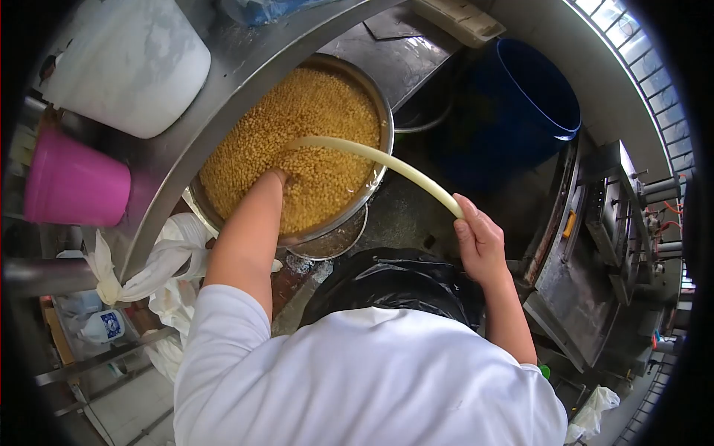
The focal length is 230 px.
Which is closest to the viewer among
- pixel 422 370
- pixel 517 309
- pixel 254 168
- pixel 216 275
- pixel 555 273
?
pixel 422 370

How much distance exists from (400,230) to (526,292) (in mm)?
903

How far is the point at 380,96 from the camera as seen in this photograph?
455 mm

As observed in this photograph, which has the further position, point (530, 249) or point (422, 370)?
point (530, 249)

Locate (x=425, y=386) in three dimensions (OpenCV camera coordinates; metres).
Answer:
(0.068, 0.147, 0.166)

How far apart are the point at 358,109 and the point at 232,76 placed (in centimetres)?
36.5

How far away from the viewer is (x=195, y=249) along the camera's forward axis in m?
0.375

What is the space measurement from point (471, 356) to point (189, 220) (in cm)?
148.2

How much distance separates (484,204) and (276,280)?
4.289 feet

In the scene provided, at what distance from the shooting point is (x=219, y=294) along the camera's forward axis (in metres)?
0.211

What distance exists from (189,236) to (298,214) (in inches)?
39.73

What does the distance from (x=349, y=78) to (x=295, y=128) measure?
0.624 ft

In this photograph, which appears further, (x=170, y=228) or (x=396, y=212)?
(x=396, y=212)

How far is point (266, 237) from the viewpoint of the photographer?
343mm

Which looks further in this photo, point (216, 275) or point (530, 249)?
point (530, 249)

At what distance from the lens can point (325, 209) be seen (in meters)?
0.467

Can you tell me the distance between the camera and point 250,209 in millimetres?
333

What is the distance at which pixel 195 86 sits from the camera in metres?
0.152

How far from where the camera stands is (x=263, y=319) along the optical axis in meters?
0.237

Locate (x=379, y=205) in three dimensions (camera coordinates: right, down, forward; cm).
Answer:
(17.2, -14.0, 144.7)

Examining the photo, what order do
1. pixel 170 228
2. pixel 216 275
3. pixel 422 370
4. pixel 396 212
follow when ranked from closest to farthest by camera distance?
pixel 422 370
pixel 216 275
pixel 170 228
pixel 396 212

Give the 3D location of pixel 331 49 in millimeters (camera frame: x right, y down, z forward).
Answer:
(-73, -649, 646)

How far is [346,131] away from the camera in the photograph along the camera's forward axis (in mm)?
472
